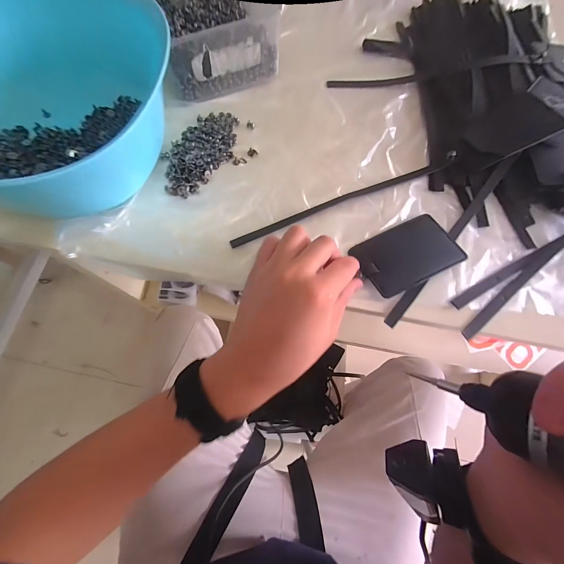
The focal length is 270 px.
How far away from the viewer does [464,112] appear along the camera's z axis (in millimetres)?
310

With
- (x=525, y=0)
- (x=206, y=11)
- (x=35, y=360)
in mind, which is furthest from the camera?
(x=35, y=360)

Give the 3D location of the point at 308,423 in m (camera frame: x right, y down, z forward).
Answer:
(0.068, 0.361, 0.696)

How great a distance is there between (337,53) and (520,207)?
0.948ft

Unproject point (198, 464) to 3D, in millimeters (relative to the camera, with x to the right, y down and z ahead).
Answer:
(-119, 260, 389)

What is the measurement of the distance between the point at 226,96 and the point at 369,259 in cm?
24.8

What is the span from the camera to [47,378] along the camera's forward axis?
35.65 inches

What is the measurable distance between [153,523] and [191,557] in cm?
6.5

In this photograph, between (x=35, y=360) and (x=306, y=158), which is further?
(x=35, y=360)

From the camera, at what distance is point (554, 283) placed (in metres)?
0.268

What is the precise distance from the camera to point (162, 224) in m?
0.254

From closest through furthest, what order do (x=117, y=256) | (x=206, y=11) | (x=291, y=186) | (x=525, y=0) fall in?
(x=117, y=256), (x=291, y=186), (x=206, y=11), (x=525, y=0)

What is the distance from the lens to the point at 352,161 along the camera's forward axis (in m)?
0.304

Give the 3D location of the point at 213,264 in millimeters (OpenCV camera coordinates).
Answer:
(-64, -17, 255)

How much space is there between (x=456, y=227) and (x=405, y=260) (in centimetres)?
7.4

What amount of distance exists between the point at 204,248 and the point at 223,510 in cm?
34.5

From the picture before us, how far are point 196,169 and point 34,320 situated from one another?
3.386 ft

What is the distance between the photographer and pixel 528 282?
26.7 centimetres

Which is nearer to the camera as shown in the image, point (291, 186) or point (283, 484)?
point (291, 186)

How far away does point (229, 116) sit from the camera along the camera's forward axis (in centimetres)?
30.2

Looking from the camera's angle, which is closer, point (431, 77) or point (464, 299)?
point (464, 299)

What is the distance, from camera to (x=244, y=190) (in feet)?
0.931

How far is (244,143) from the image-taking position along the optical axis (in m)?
0.301
